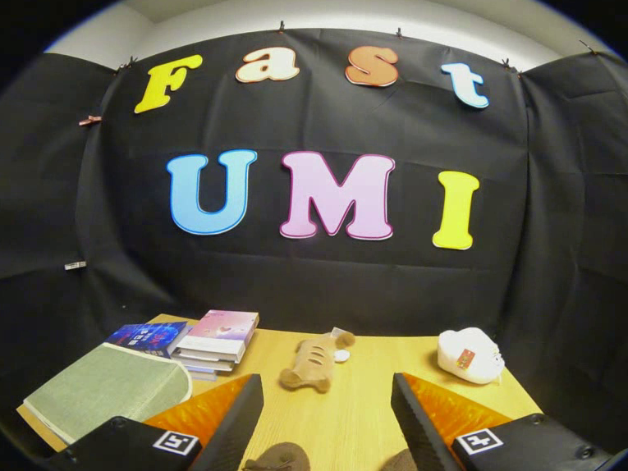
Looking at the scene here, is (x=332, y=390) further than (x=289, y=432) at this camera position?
Yes

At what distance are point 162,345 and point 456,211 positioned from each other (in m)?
0.98

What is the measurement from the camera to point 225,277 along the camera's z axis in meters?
0.88

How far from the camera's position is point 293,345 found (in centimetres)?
71.4

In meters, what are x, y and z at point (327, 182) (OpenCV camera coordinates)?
(0.039, -0.189, 0.820)

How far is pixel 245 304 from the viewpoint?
34.78 inches

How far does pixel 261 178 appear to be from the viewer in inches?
32.88

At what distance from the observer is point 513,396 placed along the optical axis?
1.154 feet

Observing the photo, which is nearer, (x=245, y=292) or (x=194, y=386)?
(x=194, y=386)

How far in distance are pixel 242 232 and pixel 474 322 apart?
91.1 centimetres

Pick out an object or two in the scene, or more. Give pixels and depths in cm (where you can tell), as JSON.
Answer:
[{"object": "grey-green fabric storage box", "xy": [107, 389]}, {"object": "white plush toy", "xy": [469, 356], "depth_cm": 43.0}, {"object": "wooden table", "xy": [346, 430], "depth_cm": 35.8}, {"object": "tan plush toy", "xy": [313, 362], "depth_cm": 52.6}, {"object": "dark book", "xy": [149, 337], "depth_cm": 59.4}]

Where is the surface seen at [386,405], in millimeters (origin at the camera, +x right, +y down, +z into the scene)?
(141, 387, 422)

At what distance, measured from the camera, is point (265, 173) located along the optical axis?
83.3 centimetres

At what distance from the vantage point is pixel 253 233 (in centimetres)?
85.2

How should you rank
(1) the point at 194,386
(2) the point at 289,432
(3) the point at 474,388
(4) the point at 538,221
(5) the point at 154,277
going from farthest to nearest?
1. (5) the point at 154,277
2. (4) the point at 538,221
3. (1) the point at 194,386
4. (3) the point at 474,388
5. (2) the point at 289,432

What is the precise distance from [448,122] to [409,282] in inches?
25.84

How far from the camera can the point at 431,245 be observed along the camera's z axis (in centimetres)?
81.6

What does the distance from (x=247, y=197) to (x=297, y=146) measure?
0.799ft
